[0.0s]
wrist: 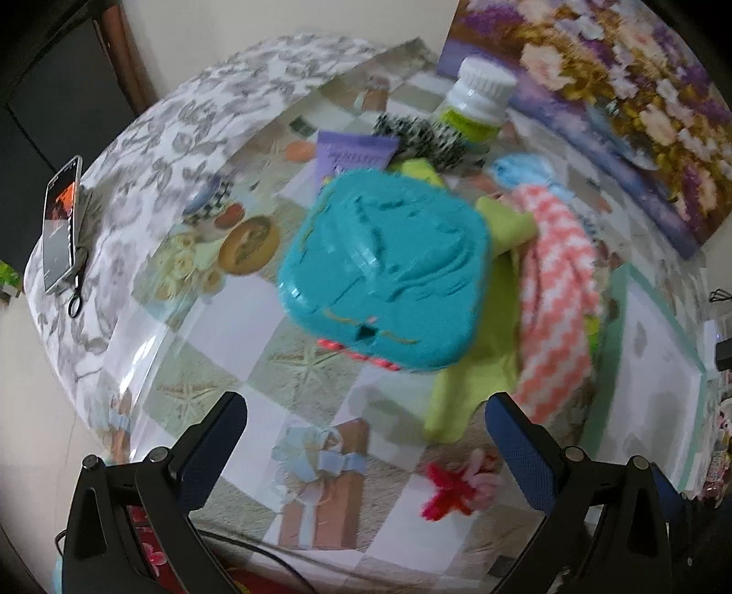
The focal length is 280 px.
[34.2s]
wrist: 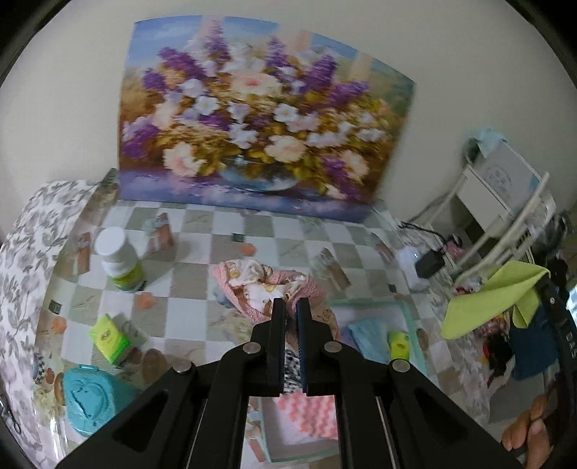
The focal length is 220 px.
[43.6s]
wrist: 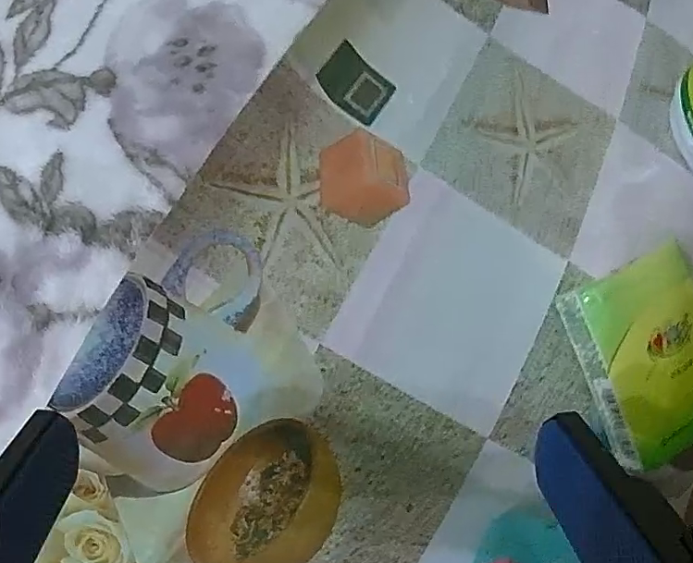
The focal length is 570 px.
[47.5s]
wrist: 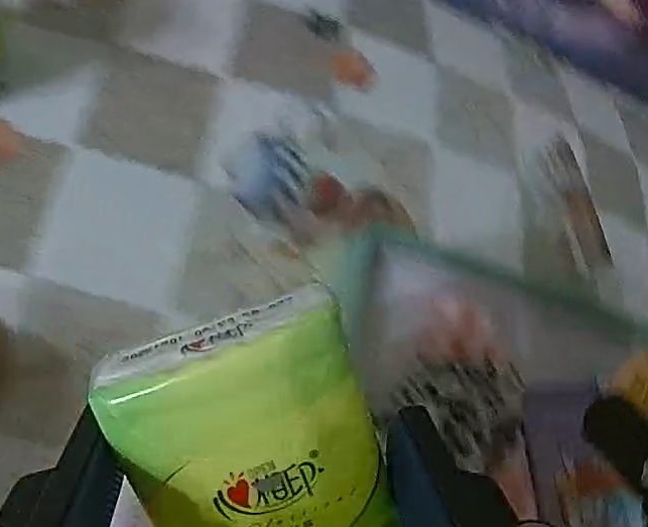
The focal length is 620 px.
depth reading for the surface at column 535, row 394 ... 28.0cm
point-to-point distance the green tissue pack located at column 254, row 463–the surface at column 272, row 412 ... 1.0cm
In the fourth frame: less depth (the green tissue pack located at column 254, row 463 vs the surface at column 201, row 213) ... the green tissue pack located at column 254, row 463
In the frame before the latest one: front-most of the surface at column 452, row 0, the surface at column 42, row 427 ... the surface at column 42, row 427
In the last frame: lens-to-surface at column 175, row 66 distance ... 30.7cm
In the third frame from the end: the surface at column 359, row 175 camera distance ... 47.6cm
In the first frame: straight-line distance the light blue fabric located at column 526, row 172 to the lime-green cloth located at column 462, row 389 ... 21.9cm
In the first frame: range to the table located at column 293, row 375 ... 17.6cm
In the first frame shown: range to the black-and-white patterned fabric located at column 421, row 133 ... 18.5cm
